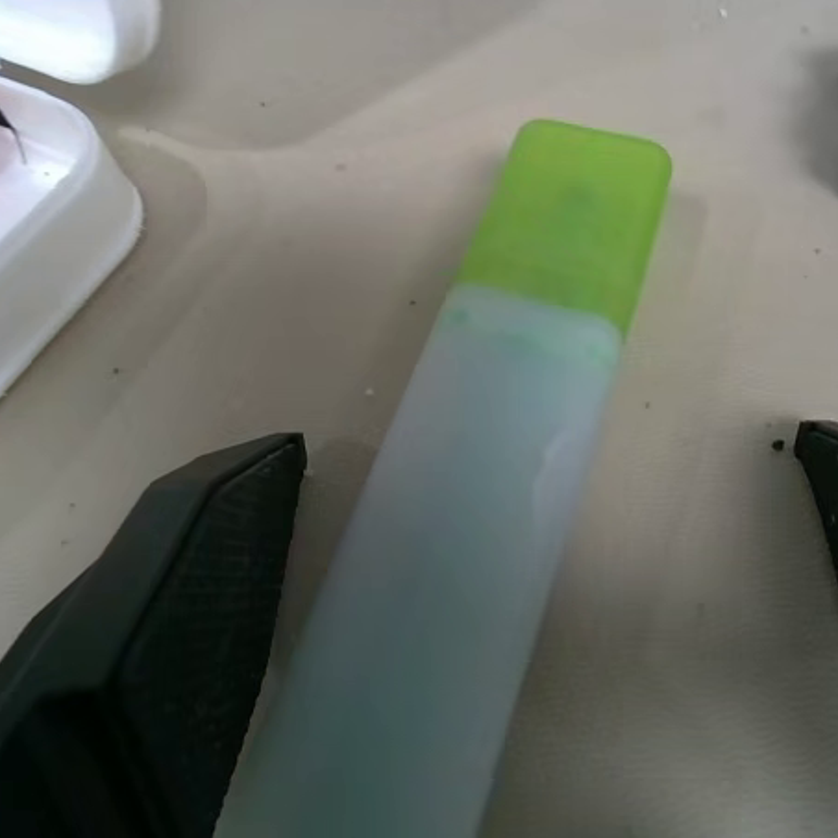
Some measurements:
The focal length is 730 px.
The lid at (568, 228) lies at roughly 0.10 m from the camera.
